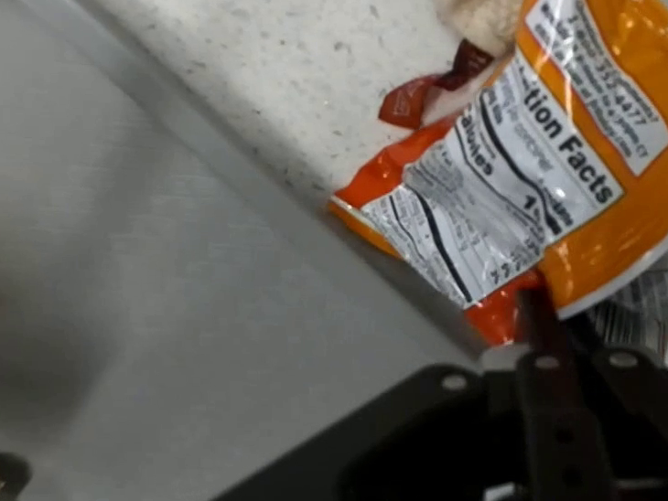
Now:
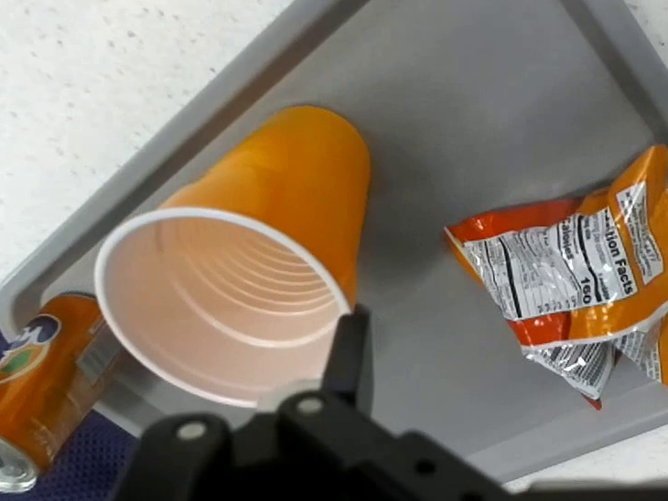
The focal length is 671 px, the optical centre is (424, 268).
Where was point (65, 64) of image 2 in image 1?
out of view
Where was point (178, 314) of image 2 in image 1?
out of view
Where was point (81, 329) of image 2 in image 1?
out of view
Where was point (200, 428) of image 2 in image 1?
on the gripper
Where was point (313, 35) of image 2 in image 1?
out of view
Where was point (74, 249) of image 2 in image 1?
out of view
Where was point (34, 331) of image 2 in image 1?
out of view
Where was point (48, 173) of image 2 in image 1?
out of view
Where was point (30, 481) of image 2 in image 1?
out of view
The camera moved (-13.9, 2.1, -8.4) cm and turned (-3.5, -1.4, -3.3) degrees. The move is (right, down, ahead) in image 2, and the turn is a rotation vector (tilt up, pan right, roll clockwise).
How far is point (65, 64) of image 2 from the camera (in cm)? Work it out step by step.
In image 1: out of view, so can't triangulate
Depth by eye ≈ 32.3 cm
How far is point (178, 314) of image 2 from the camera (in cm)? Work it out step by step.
In image 1: out of view, so can't triangulate
Depth by eye ≈ 26.7 cm
